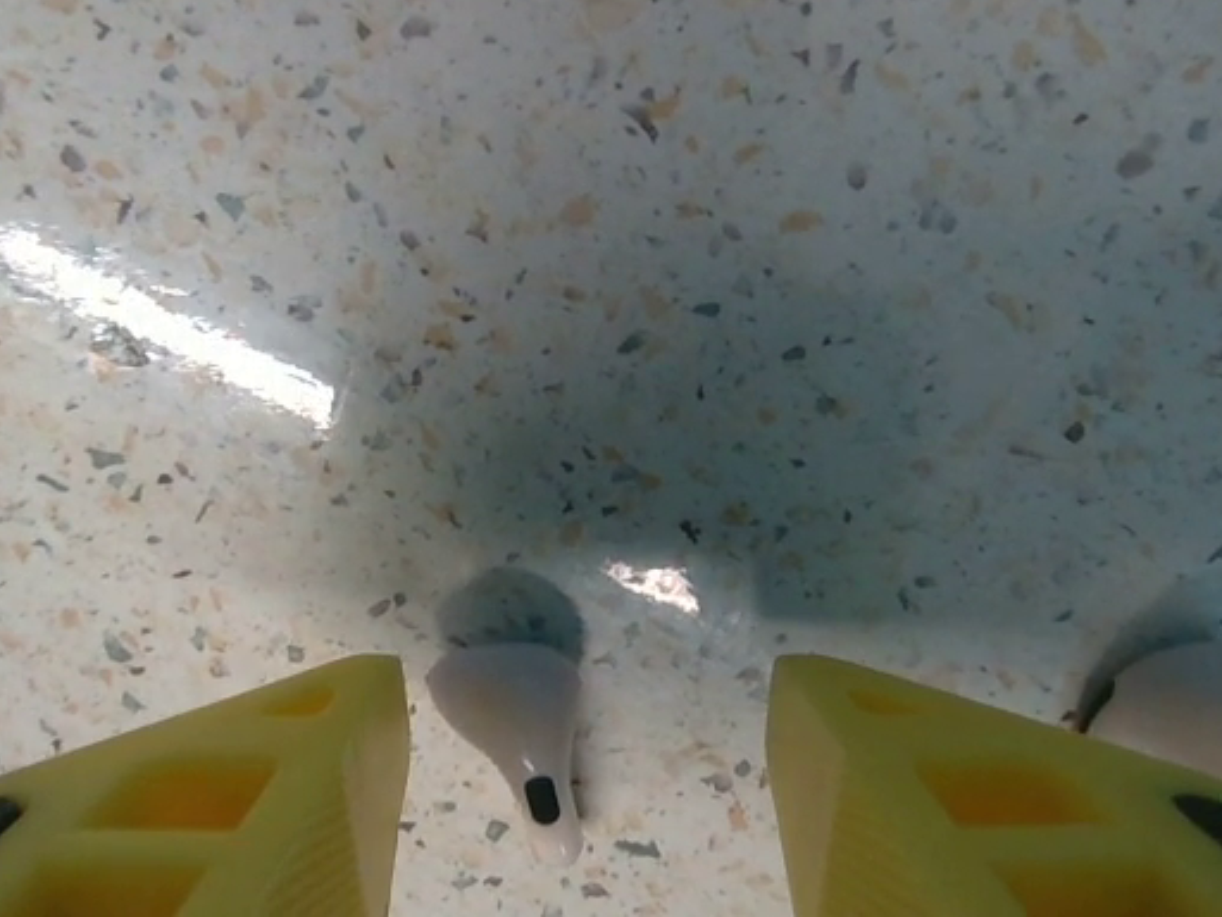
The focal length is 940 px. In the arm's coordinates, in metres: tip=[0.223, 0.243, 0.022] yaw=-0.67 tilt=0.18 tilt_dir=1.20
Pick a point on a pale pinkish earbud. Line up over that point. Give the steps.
Pale pinkish earbud: at (510, 706)
Going straight down, the gripper lands at: (591, 629)
Gap right in the image ≈ -0.008 m
Gap up in the image ≈ -0.004 m
Image right, in the arm's axes = (cos(yaw), sin(yaw)) = (cos(-0.67), sin(-0.67)) = (0.784, -0.621)
Image up, in the arm's axes = (-sin(yaw), cos(yaw)) = (0.621, 0.784)
Move = gap right · image right + gap up · image up = -0.008 · (0.784, -0.621) + (-0.004) · (0.621, 0.784) = (-0.009, 0.002) m
Goal = tip + move = (0.223, 0.243) + (-0.009, 0.002) = (0.214, 0.245) m
Distance to move = √((-0.009)² + 0.002²) = 0.009 m
Lined up already (within 0.02 m)? 0.009 < 0.02, so yes
